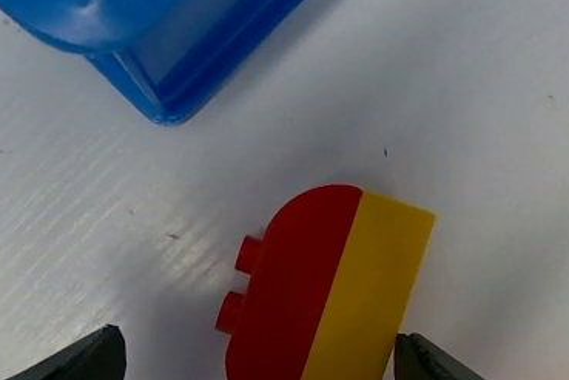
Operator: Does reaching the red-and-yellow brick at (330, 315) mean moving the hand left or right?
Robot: right
